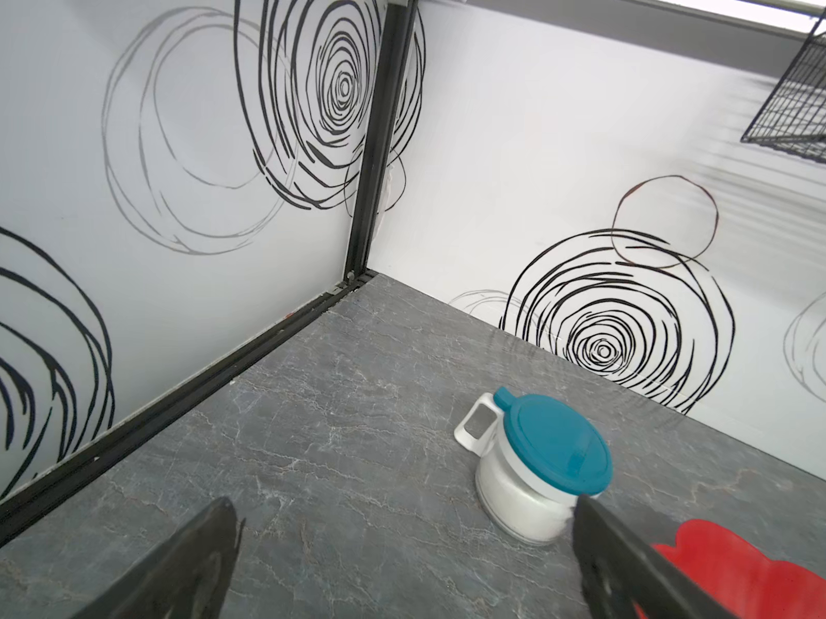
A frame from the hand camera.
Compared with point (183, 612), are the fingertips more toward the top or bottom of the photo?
Top
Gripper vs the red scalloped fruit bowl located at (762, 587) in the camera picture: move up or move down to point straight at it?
Down
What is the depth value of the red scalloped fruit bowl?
10.4 inches
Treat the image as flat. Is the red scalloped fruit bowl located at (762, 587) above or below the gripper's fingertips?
Below
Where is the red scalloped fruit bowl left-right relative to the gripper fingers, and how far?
10.8 inches right
